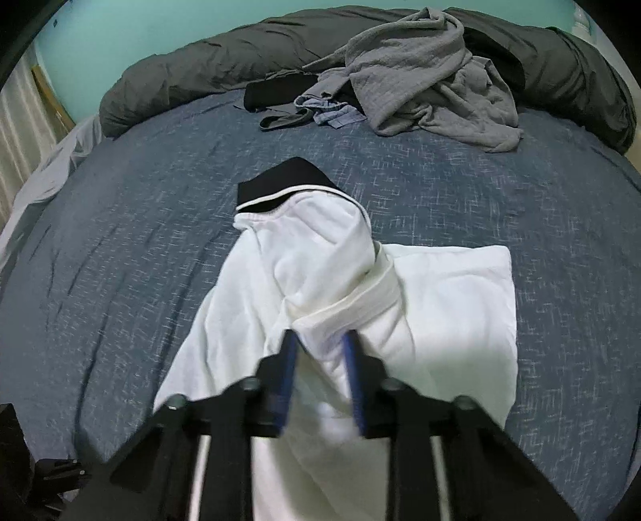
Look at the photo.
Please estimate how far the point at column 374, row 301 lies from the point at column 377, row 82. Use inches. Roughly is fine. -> approximately 12 inches
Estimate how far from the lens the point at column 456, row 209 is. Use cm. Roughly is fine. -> approximately 20 centimeters
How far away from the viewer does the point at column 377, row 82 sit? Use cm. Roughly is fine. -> approximately 25 centimeters
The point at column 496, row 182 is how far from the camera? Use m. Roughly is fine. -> approximately 0.21 meters
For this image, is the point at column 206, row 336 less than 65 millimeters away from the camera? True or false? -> false
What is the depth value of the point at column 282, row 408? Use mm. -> approximately 70 millimeters
